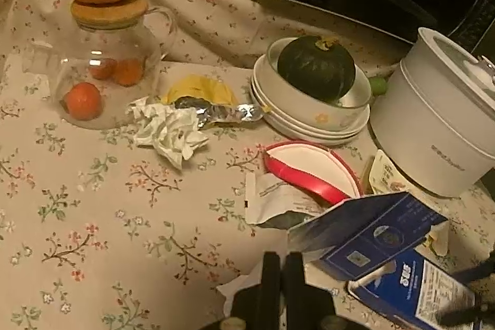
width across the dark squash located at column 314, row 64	9.7 cm
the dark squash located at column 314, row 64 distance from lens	36.5 cm
